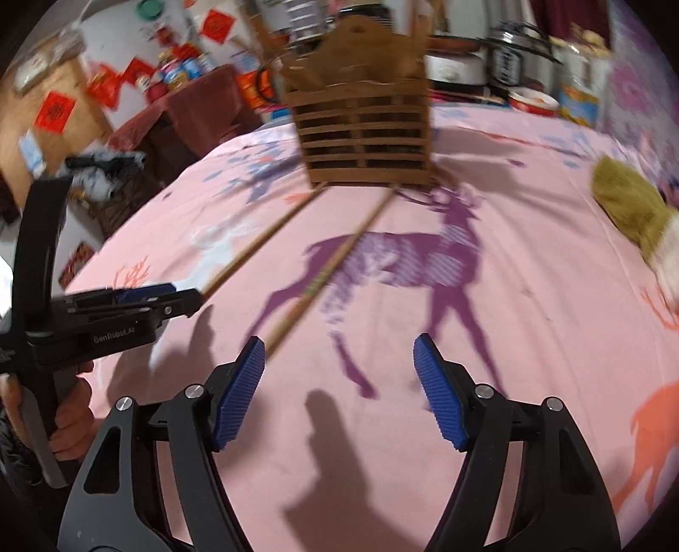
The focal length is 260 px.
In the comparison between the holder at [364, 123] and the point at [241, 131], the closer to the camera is the holder at [364, 123].
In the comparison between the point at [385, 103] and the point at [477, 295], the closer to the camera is the point at [477, 295].
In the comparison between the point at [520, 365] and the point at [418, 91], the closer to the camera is the point at [520, 365].
